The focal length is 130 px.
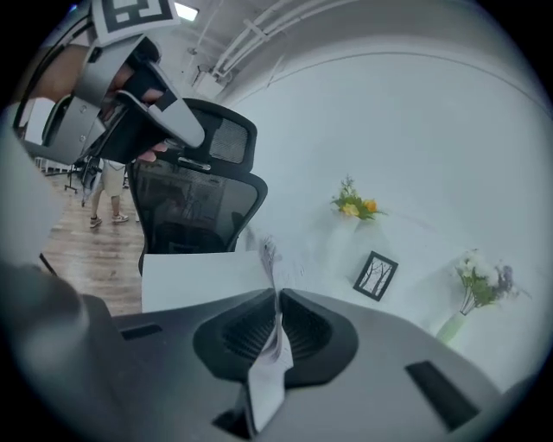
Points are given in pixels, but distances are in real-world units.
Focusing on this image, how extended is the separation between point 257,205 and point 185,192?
0.267 m

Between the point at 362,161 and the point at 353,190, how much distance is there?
19.5 cm

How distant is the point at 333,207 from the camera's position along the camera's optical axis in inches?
21.83

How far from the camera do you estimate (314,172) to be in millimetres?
634

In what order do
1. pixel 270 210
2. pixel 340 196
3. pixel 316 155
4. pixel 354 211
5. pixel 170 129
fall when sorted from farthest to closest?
pixel 270 210
pixel 316 155
pixel 340 196
pixel 354 211
pixel 170 129

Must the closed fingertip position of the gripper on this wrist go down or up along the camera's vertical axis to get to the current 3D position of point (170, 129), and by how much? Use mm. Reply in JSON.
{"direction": "up", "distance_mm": 143}

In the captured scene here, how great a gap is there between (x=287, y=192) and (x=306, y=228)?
0.796 ft

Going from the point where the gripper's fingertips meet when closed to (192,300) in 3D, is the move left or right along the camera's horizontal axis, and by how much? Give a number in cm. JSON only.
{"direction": "left", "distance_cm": 14.4}

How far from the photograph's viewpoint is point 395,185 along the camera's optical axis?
388 mm

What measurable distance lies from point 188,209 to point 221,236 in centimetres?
19.7

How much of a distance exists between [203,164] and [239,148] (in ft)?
0.441

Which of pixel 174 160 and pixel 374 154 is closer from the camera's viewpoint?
pixel 174 160

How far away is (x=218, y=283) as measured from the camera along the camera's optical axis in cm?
24.8

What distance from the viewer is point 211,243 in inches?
22.73

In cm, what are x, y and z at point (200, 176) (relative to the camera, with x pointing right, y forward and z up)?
(-24.4, 36.2, 14.5)

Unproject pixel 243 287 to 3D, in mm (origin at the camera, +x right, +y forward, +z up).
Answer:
(-77, 266, -141)

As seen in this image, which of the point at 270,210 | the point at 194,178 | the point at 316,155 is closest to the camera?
the point at 194,178

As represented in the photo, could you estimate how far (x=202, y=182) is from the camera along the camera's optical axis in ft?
1.246

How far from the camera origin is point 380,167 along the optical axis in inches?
16.77

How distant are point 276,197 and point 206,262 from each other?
0.590 m

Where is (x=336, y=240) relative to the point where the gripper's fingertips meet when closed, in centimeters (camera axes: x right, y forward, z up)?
(21.5, 33.5, -1.0)

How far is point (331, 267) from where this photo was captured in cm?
44.9

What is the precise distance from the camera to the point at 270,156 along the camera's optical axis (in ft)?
2.918

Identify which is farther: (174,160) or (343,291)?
(343,291)

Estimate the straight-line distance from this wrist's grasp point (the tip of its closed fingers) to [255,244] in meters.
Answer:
0.796

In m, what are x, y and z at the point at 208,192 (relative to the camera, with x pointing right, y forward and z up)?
(-0.238, 0.411, 0.106)

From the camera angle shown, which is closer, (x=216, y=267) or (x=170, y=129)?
(x=170, y=129)
